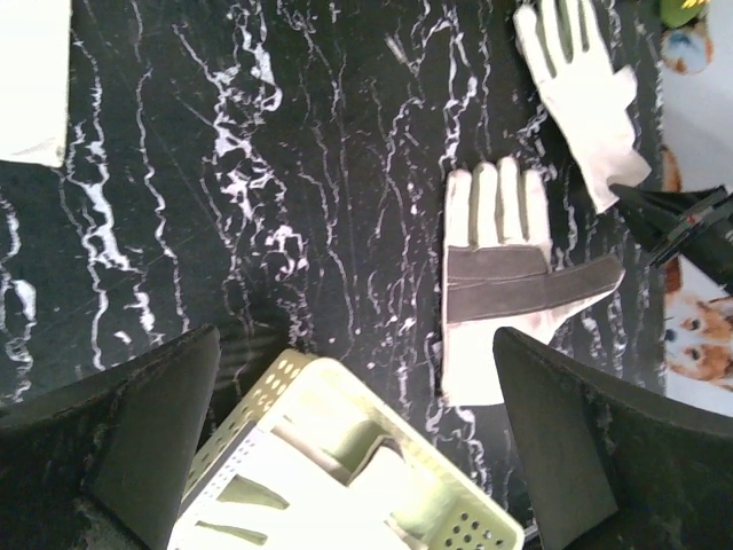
Tell me the along-axis distance from the gripper's tips to the basket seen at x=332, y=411.
a. 3 inches b. 12 inches c. 6 inches
Answer: a
what's the side-to-side gap from the fingers to the basket
a. right by 1 inch b. left by 1 inch
Answer: b
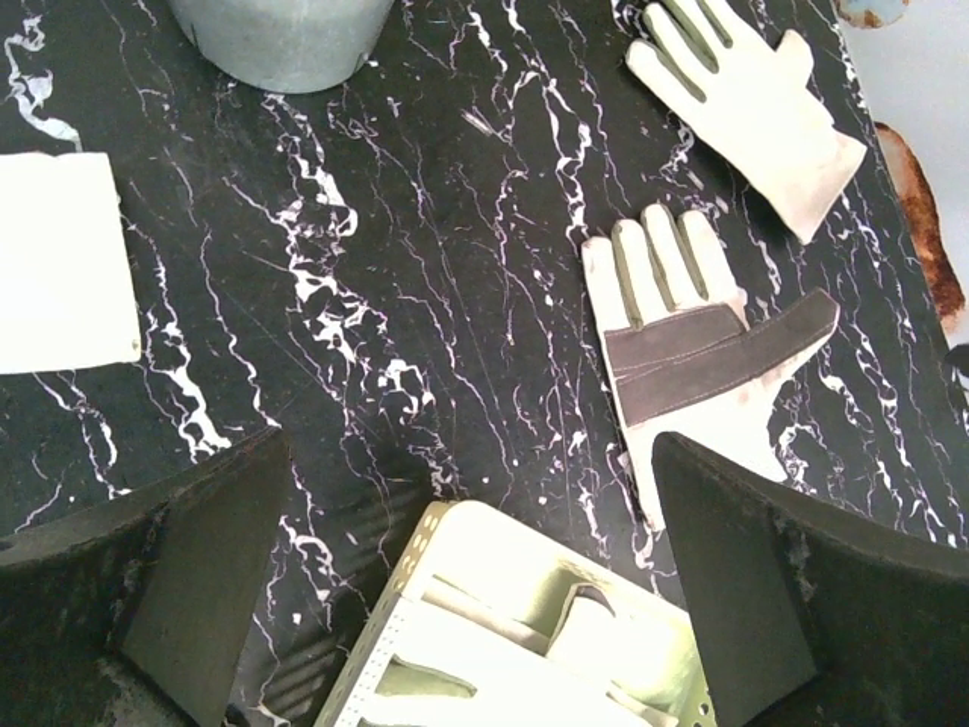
Tell me the along-axis distance from the gripper's tips to the grey strip seen at x=691, y=379.
a. 9 inches b. 30 inches c. 5 inches d. 16 inches
Answer: a
what's the side-to-side gap from the fingers to the grey strip seen at x=691, y=379
a. right by 7 inches b. left by 7 inches
Answer: a
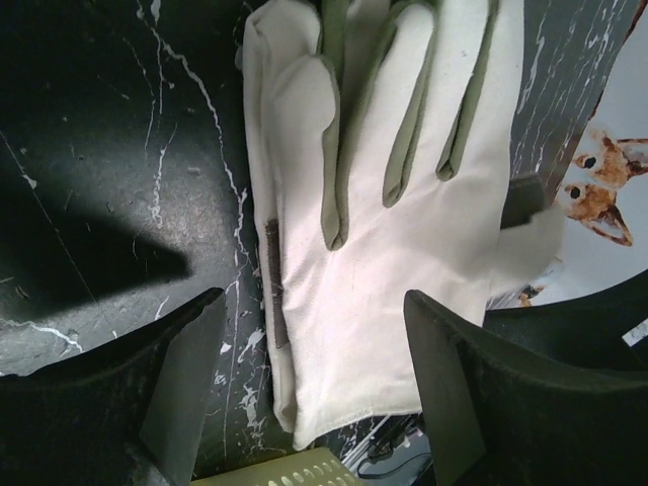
Tell me the along-axis distance from the gripper's tips to the fabric seen at x=381, y=191.
a. 2 inches b. 1 inch c. 4 inches d. 8 inches
Answer: a
what's the side-to-side gap from the fingers to the fabric seen at x=381, y=191
a. right by 1 inch b. left by 1 inch
Answer: a
